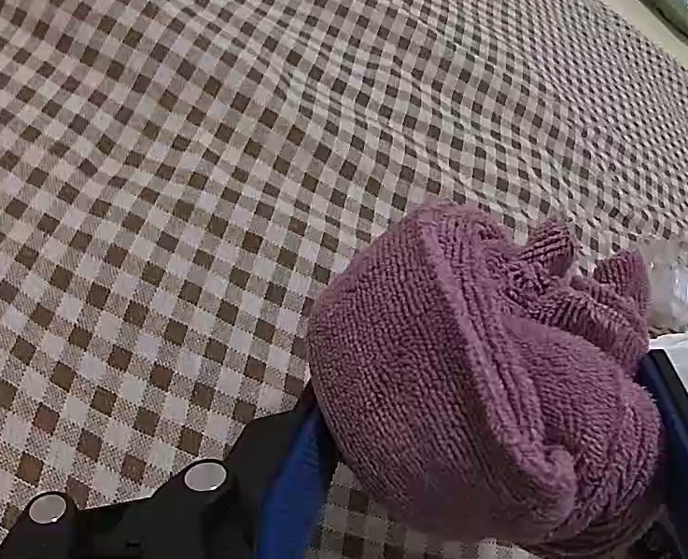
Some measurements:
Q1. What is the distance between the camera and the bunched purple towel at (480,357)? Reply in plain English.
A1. Close to 8.7 centimetres.

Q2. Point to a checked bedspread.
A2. (77,59)

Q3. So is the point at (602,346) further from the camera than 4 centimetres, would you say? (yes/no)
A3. yes

